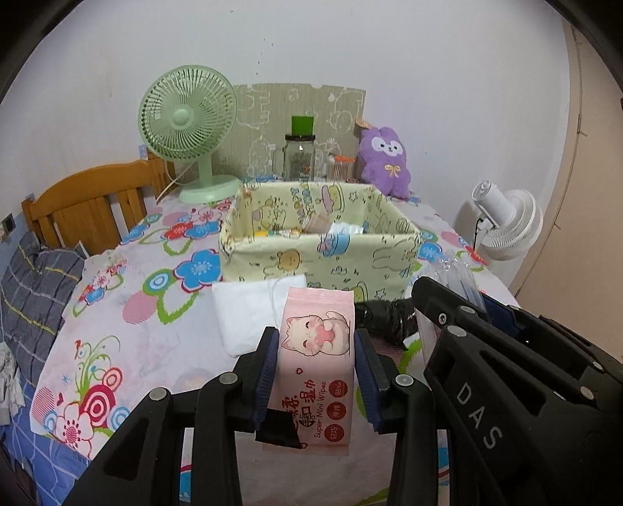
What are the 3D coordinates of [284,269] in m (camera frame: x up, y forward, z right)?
(0.003, 0.213, -0.027)

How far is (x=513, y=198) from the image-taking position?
0.595m

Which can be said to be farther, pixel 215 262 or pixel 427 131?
pixel 427 131

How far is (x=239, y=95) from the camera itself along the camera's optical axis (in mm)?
497

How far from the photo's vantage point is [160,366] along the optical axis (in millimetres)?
192

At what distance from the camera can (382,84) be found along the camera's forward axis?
1.657ft

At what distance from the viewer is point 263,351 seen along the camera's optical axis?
0.315 ft

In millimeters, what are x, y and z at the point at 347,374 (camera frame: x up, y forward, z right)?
(-50, 109, 16)

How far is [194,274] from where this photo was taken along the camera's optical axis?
0.992ft

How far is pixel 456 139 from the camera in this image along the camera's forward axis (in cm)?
61.3

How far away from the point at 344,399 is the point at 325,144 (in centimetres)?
66.7

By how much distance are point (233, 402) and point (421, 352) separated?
0.215 m

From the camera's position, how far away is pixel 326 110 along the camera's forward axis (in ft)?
1.816

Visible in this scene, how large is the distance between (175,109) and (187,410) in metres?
0.487

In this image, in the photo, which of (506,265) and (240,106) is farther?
(506,265)

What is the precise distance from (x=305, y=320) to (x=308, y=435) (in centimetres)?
6.1

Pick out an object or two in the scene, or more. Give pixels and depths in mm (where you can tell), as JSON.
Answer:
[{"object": "wooden chair", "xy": [88, 205]}, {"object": "crumpled black plastic bag", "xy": [386, 315], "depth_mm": 212}, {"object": "purple plush toy", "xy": [383, 159], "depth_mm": 542}, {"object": "green desk fan", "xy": [189, 125], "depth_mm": 349}, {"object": "yellow cartoon-print fabric basket", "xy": [322, 257], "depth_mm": 211}, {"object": "white folded tissue pack", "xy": [252, 311], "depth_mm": 200}]

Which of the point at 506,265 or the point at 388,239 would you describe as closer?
the point at 388,239
